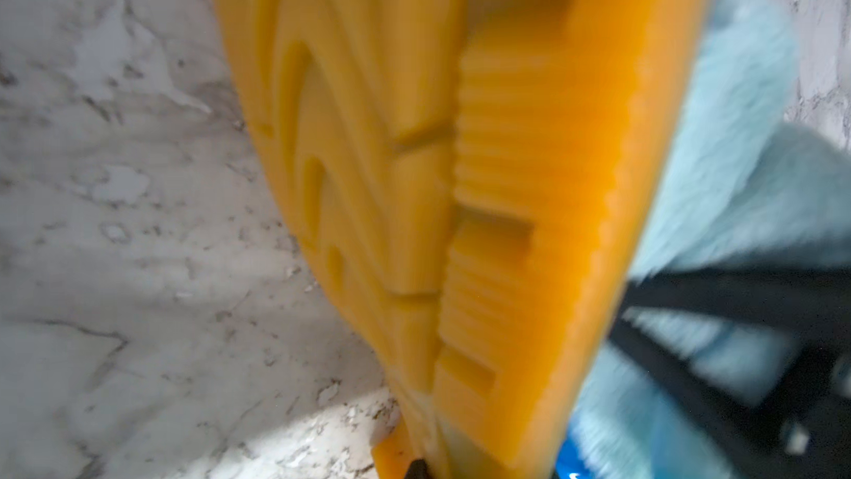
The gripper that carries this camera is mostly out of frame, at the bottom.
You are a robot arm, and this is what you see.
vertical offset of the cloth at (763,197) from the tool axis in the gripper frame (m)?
Up: 0.065m

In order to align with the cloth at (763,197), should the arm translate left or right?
Right

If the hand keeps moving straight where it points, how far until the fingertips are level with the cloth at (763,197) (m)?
Approx. 0.022m

